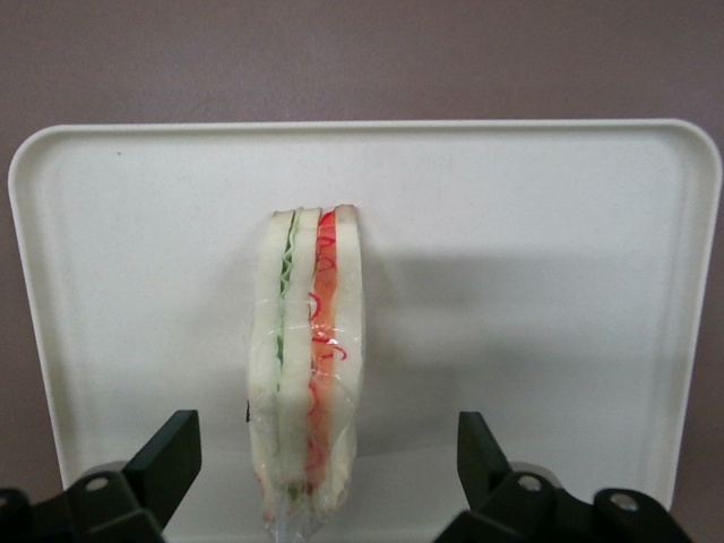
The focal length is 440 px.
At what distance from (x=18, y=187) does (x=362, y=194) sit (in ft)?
0.592

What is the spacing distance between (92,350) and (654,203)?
335 mm

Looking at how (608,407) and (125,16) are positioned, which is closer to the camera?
(125,16)

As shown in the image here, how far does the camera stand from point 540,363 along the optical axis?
0.873 ft

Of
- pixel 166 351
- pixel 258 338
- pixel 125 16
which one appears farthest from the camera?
pixel 166 351

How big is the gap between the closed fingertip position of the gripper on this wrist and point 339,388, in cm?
2.1

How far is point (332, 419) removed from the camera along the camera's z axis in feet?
0.586

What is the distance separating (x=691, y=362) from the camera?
26.5cm

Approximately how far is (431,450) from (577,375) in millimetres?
102

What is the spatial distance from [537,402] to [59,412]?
287mm

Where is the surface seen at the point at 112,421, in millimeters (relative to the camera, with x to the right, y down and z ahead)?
(-153, 87, 265)

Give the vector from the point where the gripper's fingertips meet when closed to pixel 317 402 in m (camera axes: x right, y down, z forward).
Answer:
(-0.007, -0.001, 0.016)

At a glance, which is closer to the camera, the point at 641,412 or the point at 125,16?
the point at 125,16

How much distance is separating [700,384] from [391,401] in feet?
0.635

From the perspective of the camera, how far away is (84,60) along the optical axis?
225 mm

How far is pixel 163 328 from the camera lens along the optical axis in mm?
254

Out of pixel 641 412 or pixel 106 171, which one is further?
pixel 641 412

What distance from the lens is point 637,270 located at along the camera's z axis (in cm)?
25.5

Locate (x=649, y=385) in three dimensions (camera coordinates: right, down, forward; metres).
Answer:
(0.177, 0.067, 0.271)

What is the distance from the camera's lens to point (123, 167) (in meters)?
0.234

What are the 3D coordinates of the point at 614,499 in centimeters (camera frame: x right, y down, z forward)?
(5.5, 4.9, 9.6)

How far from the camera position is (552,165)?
9.51 inches

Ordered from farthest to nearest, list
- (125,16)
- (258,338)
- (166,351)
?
(166,351) → (125,16) → (258,338)

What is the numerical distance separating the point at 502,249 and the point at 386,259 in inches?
2.63

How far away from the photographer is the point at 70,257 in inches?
9.58

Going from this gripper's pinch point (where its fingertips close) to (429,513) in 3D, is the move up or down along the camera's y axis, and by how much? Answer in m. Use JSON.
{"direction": "down", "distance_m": 0.101}

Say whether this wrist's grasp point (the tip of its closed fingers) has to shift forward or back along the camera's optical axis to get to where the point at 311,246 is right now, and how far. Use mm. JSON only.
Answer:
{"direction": "forward", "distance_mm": 61}
